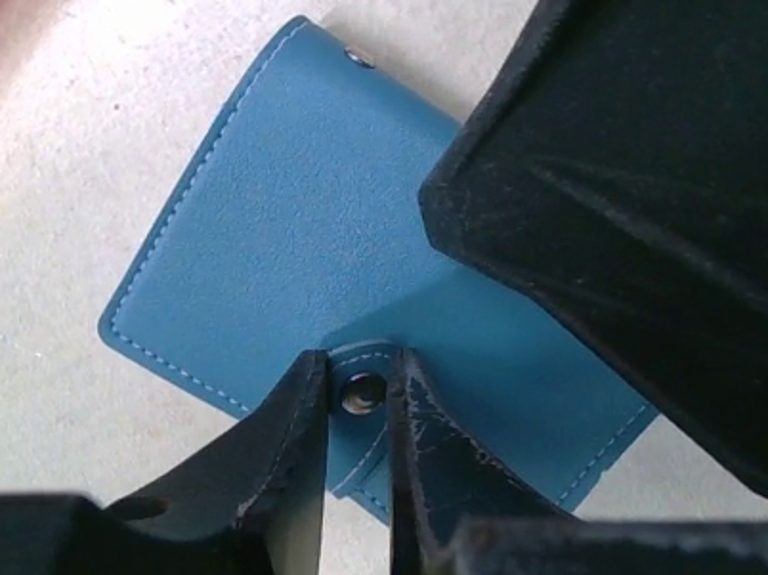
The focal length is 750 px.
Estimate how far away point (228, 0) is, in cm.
16.1
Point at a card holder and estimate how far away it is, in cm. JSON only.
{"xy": [295, 220], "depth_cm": 14.8}
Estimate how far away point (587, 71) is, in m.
0.086
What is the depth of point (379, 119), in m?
0.143
